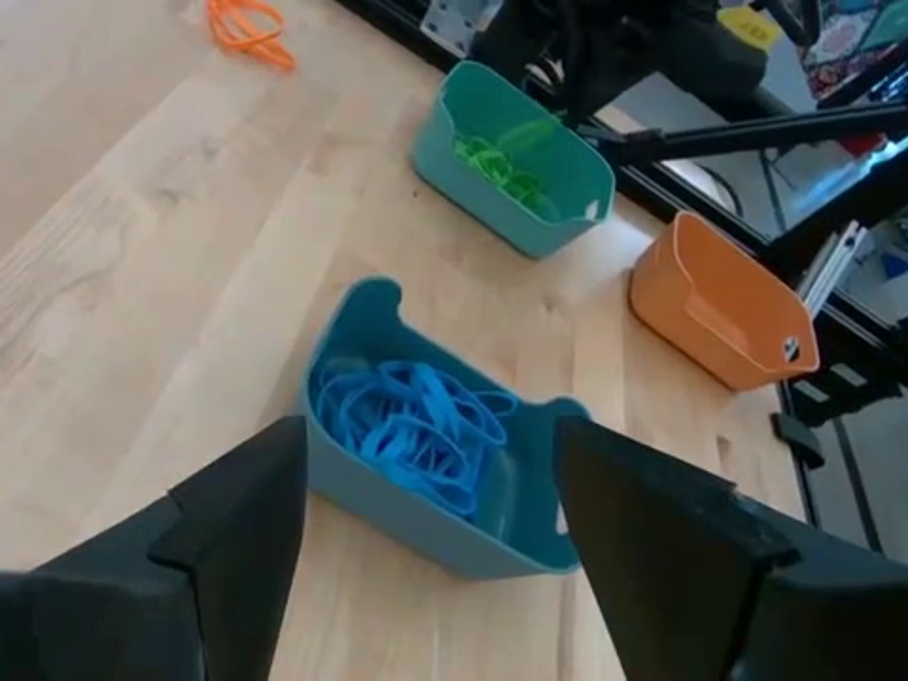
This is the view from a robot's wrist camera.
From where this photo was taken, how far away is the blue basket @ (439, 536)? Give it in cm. approx. 27.1 centimetres
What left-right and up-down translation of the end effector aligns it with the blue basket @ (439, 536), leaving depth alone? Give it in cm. 1.8 centimetres to the right, 11.6 centimetres down
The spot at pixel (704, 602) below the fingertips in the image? yes
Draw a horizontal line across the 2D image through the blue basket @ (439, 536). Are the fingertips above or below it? above
